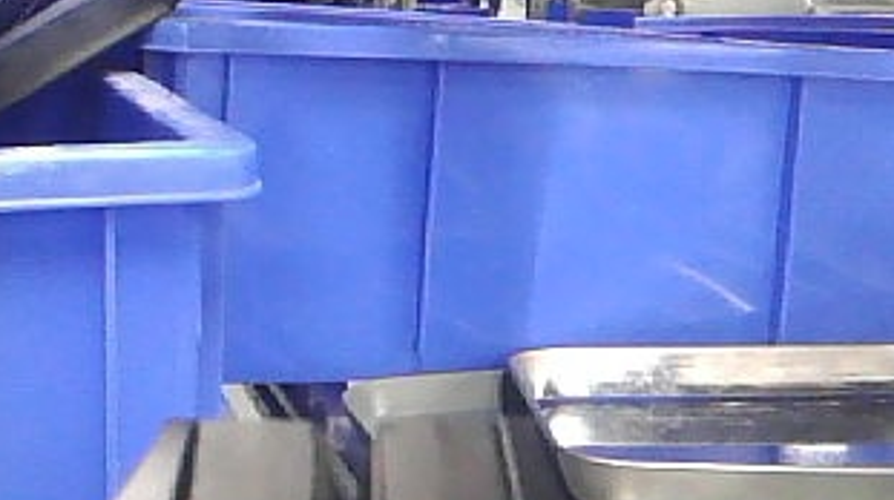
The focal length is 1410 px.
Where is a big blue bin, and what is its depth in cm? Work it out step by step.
Pixel: (487, 191)
Opposite edges: (586, 344), (595, 31)
Apparent span = sqrt((595 - 586)^2 + (344 - 31)^2) = 313 px
Physical span ≈ 15.4 cm
Depth = focal length * physical span / apparent span = 1410 * 15.4 / 313 = 69.4 cm
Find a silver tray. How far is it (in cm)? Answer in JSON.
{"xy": [659, 429], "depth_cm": 62.4}
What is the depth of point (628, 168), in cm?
69.1
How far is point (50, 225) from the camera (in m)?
0.41
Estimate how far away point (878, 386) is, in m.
0.70
